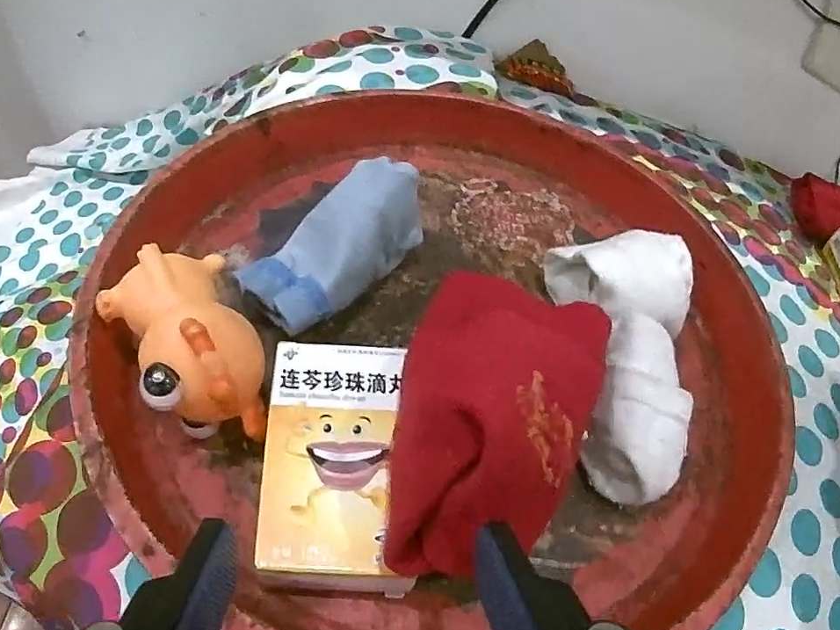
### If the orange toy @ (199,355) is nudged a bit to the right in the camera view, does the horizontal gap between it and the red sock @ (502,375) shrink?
Yes

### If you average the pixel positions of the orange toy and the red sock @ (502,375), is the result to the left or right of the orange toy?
Right

